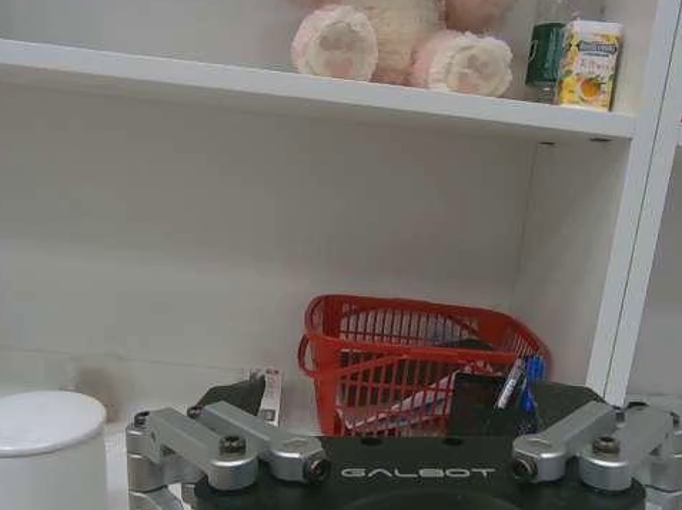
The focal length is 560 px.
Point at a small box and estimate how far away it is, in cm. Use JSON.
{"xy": [592, 43], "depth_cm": 48.0}
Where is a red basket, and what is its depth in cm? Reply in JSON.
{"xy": [385, 366], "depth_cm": 54.2}
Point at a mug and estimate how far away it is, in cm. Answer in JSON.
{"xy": [30, 490], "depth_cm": 33.8}
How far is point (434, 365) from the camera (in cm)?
54.8
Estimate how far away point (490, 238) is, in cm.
70.9
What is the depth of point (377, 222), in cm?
69.8
